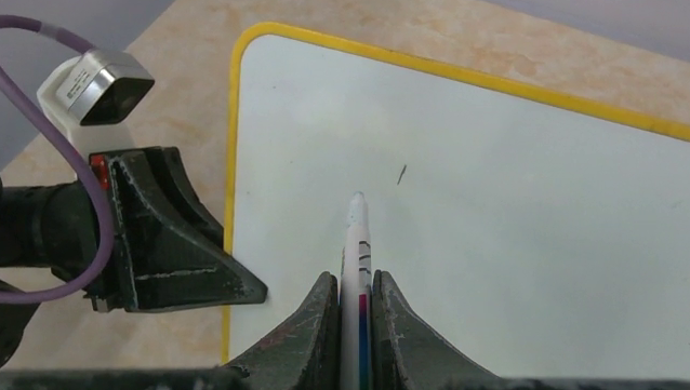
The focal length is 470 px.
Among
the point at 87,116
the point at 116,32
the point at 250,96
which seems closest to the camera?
the point at 250,96

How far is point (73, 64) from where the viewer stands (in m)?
0.274

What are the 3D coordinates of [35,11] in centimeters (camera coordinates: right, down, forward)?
(-35.6, -21.1, 56.4)

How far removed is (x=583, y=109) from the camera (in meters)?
0.192

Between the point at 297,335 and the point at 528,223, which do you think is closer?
the point at 297,335

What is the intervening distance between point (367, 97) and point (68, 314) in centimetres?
38.3

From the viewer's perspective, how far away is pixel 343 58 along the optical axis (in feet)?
0.743

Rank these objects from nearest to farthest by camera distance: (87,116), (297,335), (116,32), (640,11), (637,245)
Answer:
1. (297,335)
2. (637,245)
3. (87,116)
4. (640,11)
5. (116,32)

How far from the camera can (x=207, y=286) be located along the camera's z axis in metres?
0.291

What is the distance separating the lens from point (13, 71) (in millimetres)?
568

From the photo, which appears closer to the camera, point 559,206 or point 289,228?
point 559,206

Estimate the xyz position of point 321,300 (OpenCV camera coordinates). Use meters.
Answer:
(-0.005, 0.025, 0.110)

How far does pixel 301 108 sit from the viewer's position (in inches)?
9.64

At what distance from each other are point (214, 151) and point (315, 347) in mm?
464

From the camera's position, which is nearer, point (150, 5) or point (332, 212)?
point (332, 212)

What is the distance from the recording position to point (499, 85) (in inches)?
7.93

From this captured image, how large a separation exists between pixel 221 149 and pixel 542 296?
0.389 m

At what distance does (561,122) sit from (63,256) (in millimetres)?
293

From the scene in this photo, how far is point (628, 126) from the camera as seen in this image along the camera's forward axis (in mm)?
187

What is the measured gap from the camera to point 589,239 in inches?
8.18

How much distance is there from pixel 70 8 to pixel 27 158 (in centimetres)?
19.4

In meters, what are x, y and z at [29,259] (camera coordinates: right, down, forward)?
(-0.198, 0.041, 0.301)

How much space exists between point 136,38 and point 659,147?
2.057ft
